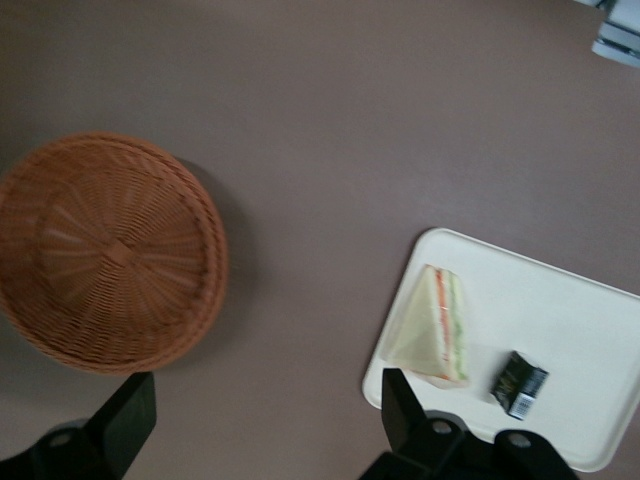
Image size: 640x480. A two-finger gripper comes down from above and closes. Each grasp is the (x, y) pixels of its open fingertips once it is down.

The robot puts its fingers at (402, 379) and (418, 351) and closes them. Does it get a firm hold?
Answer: Yes

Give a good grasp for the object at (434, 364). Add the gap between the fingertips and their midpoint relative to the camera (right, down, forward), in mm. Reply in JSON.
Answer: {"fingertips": [[422, 348], [442, 395]], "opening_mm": 76, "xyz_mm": [152, 176, 535]}

